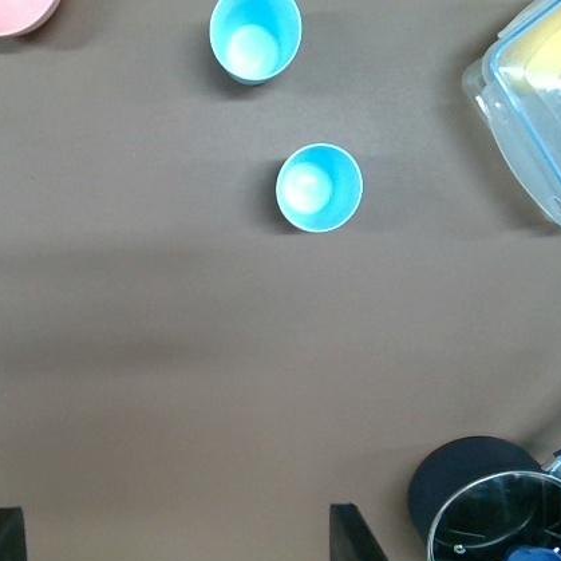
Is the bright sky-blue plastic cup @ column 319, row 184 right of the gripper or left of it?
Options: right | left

right

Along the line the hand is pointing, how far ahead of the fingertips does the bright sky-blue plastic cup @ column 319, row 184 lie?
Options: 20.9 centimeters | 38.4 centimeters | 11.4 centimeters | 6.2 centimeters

38.4 centimeters

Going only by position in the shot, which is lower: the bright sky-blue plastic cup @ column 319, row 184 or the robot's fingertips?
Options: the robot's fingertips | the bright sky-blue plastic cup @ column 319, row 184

the robot's fingertips

